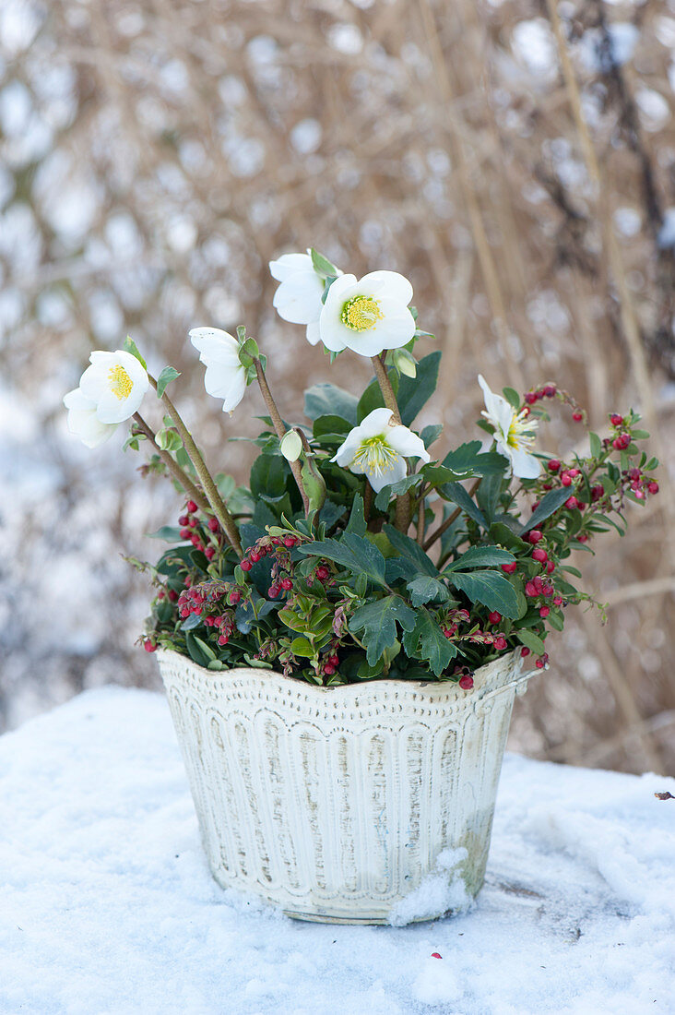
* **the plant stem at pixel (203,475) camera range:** 29.1 in.
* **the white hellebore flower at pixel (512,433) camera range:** 30.7 in.
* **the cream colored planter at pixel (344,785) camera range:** 29.9 in.
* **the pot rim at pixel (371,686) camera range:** 29.1 in.
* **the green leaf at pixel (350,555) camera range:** 27.9 in.
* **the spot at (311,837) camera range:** 30.4 in.
